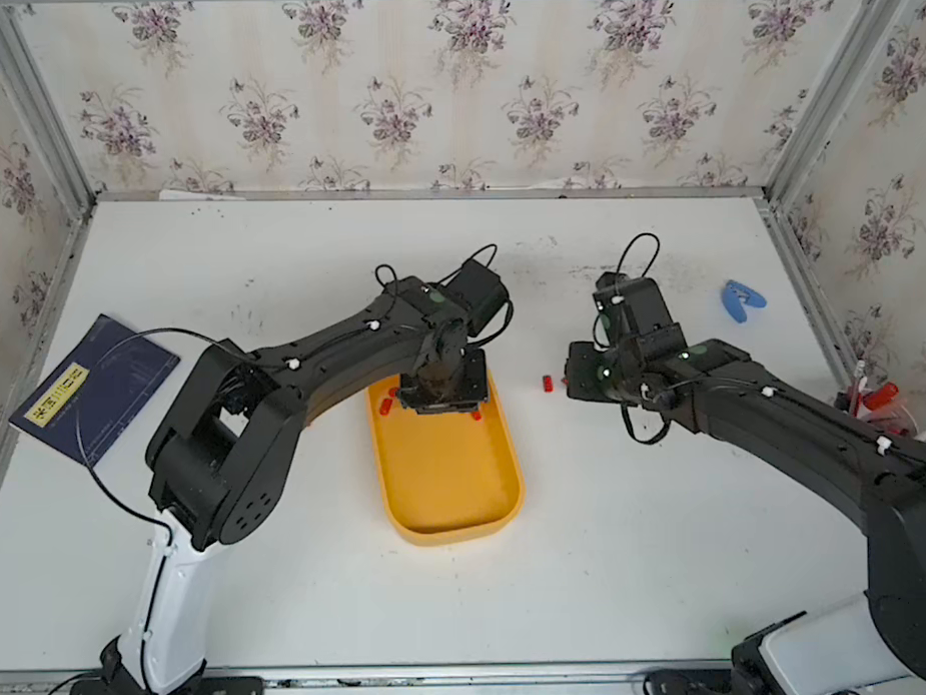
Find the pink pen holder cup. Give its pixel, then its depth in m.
(879, 402), 0.861 m
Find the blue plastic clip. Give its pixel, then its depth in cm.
(736, 295), 108.2 cm
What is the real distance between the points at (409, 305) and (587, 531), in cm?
40.3
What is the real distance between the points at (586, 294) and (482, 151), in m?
0.30
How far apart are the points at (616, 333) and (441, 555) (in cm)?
34.0
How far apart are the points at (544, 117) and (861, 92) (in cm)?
45.8
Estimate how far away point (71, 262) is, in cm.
120.0
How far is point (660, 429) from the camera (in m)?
0.73
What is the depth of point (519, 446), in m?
0.95
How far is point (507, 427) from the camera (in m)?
0.96
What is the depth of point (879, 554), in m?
0.46
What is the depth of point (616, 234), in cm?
118.7
